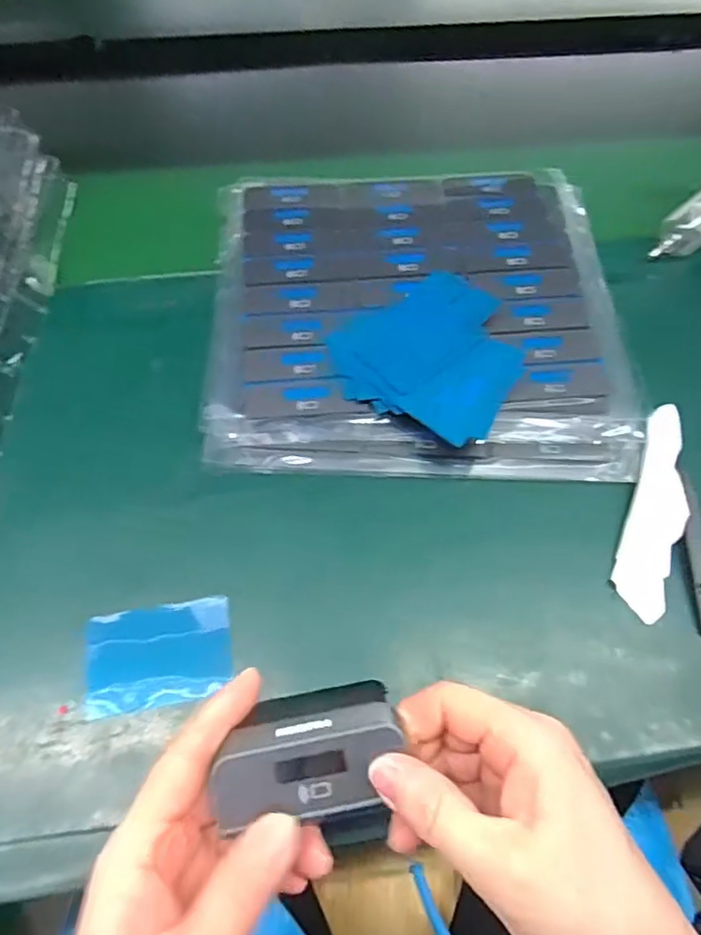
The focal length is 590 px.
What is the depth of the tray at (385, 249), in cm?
39.8
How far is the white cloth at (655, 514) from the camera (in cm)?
33.8
